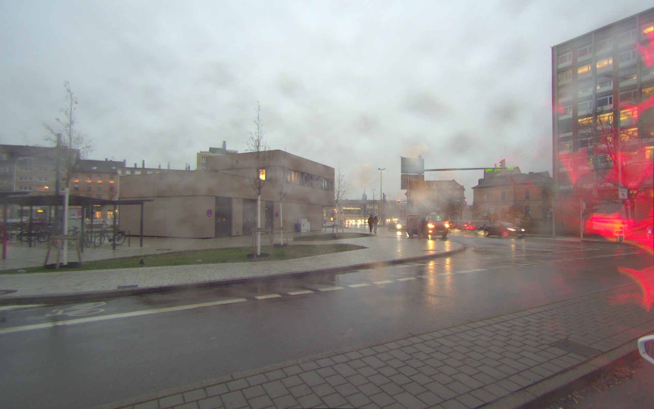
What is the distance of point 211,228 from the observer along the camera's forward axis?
926 inches

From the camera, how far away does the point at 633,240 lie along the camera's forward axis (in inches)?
929

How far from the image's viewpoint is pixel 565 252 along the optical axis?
25802 mm

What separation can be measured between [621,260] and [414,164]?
15869 mm

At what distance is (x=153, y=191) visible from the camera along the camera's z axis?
81.7ft

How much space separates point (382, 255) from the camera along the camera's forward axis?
1187cm

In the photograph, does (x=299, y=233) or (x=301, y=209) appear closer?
(x=299, y=233)

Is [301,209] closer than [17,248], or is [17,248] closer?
[17,248]

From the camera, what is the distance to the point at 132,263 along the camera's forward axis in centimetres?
1106

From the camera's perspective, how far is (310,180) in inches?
1476

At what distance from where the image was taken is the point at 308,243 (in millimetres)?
19199

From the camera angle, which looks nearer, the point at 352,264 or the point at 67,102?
the point at 352,264

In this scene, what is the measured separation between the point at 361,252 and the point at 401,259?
6.27 feet

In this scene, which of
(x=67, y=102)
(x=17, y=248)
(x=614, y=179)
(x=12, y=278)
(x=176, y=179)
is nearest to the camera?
(x=12, y=278)

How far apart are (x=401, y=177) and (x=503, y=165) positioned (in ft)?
30.4

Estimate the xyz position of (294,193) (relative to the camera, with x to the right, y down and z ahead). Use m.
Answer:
(-3.58, -1.29, 34.11)

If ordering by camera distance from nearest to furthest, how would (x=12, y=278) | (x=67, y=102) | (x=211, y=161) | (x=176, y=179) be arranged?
(x=12, y=278) → (x=67, y=102) → (x=176, y=179) → (x=211, y=161)

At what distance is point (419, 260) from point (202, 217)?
16821 millimetres

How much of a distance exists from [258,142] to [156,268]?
621 cm

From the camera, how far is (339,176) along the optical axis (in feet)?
85.1

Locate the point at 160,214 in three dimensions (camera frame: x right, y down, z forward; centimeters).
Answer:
(-1240, 54, 2456)

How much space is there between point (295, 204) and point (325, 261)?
2440cm

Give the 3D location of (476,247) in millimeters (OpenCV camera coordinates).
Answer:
(25988, 6813, 59298)
